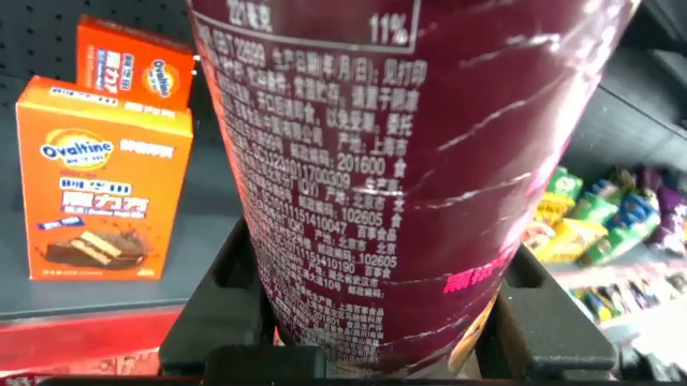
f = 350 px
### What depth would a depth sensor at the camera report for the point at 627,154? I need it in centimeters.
That's 100.3 cm.

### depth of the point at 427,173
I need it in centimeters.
The point at 427,173 sits about 4.8 cm away.

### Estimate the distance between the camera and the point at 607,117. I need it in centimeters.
I'd estimate 85.4 cm.

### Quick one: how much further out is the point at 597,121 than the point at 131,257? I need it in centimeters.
54.0 cm behind.

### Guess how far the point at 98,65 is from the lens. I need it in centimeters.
Close to 33.5 cm.

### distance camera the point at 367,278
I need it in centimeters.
Around 6.1 cm.

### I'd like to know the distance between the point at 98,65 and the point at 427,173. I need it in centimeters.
That's roughly 39.0 cm.

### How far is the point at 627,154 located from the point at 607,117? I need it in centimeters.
Looks like 24.2 cm.

